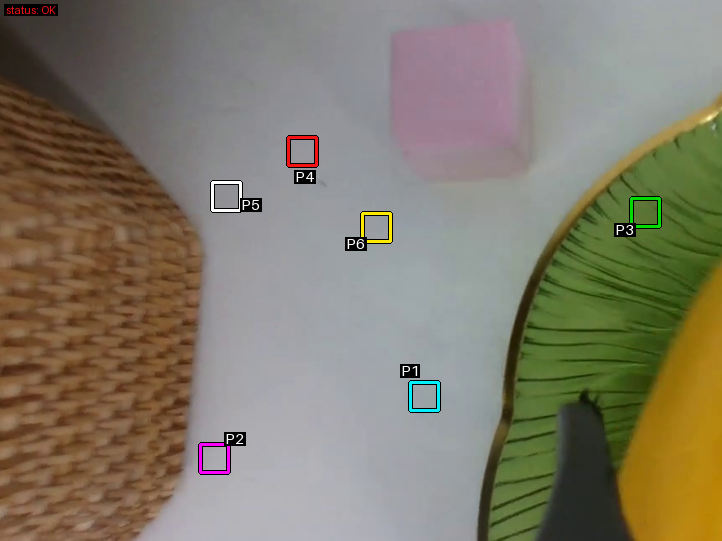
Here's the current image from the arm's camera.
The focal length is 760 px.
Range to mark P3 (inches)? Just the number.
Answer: 8.1
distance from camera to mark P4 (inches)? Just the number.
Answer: 11.1
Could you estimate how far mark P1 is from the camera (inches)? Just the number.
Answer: 9.9
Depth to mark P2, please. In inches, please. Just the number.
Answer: 10.9
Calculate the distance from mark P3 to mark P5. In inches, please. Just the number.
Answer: 6.1
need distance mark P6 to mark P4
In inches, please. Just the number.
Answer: 1.6
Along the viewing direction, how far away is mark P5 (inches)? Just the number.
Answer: 11.4
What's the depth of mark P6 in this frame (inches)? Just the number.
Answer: 10.5
